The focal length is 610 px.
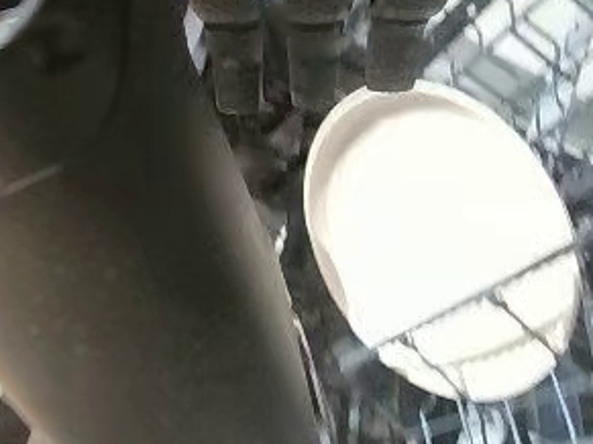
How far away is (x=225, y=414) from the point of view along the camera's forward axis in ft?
0.260

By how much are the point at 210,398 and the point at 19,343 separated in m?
0.024

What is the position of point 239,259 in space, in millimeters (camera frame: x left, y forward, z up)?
(7, 71, -4)

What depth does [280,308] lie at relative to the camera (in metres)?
0.082

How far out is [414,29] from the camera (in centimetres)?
13.6

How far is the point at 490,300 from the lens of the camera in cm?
36.9

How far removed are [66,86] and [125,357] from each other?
31 millimetres

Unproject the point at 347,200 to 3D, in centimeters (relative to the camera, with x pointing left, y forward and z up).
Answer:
(-3.7, 45.4, 1.5)

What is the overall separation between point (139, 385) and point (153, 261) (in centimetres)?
1.8

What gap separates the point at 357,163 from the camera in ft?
1.453

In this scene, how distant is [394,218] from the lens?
0.438 metres

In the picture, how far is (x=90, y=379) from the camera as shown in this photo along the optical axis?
68 millimetres

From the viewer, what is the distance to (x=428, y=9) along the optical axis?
128mm

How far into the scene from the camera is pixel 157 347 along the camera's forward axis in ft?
0.221

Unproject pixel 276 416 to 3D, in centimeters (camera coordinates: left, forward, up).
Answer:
(0.3, 8.6, -2.7)

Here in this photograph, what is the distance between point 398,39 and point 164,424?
10.1cm

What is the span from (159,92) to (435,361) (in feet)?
1.318
